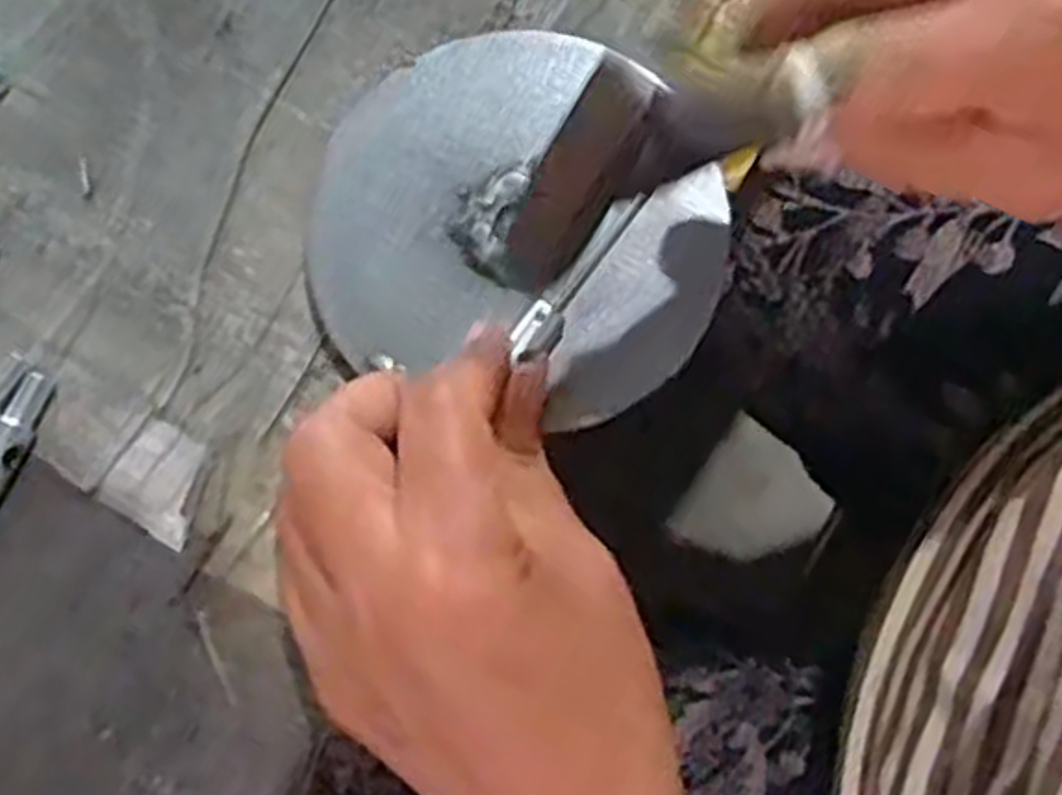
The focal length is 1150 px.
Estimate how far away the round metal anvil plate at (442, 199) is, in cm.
35.4
